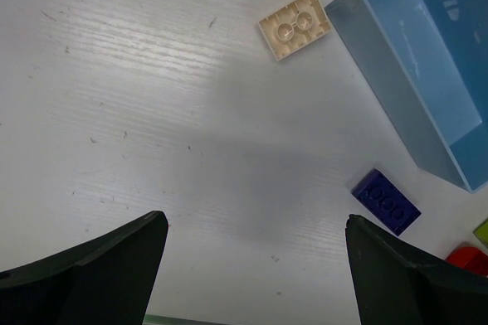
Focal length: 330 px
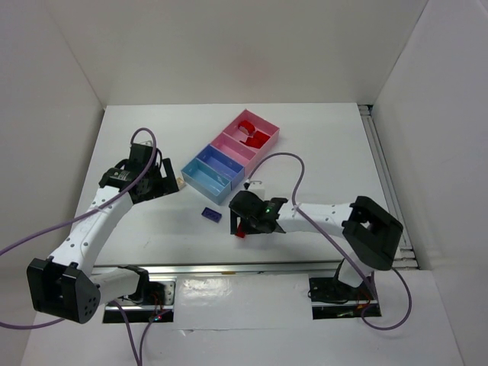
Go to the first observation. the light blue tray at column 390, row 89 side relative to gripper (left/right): Right
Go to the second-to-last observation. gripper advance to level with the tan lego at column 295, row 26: 0.155 m
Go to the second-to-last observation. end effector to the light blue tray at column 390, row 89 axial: 0.126 m
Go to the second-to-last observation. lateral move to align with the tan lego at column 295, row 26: Right by 0.027 m
